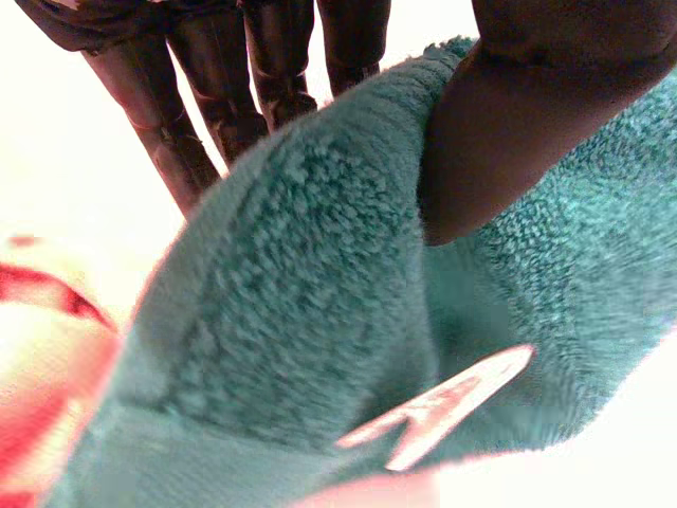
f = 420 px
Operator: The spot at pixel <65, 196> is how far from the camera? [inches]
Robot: 23.5in
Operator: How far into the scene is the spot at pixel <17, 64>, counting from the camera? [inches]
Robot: 21.3in
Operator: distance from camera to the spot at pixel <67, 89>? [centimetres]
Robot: 57.1cm
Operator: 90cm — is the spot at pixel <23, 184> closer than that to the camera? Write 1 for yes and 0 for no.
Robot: 1
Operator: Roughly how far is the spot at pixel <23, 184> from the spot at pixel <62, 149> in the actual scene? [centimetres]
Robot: 7.0cm
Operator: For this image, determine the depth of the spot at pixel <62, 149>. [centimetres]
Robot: 58.3cm
